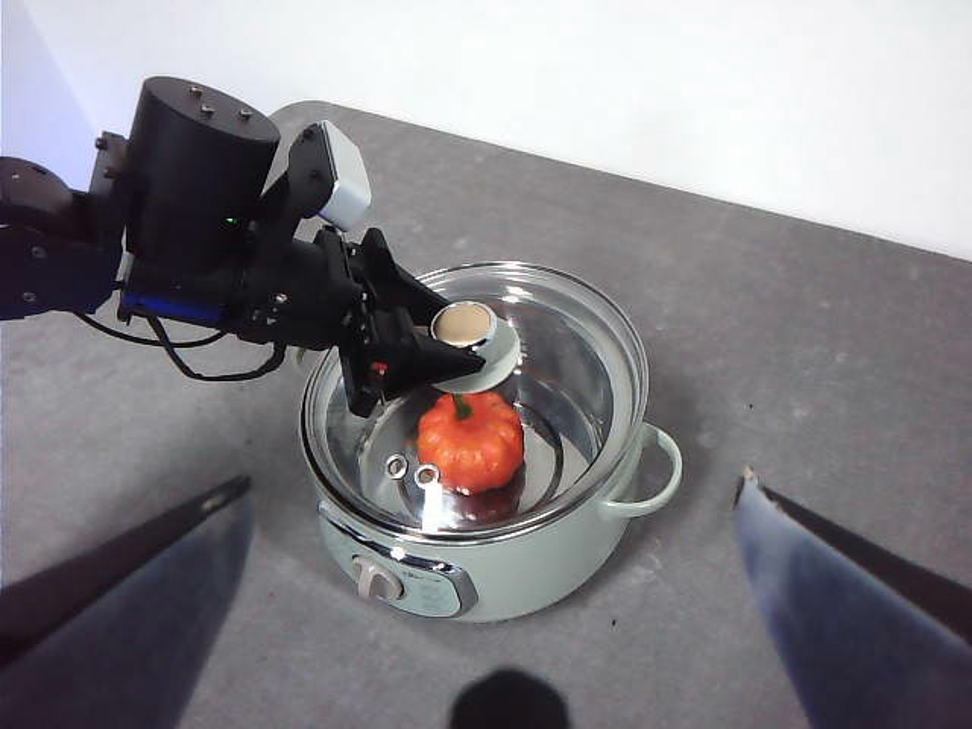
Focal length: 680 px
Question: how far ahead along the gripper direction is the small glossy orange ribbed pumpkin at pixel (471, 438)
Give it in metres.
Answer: 0.328

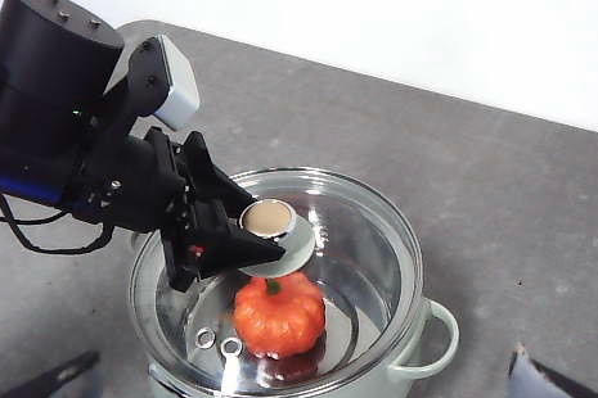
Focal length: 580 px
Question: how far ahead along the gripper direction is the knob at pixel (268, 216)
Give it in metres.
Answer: 0.304

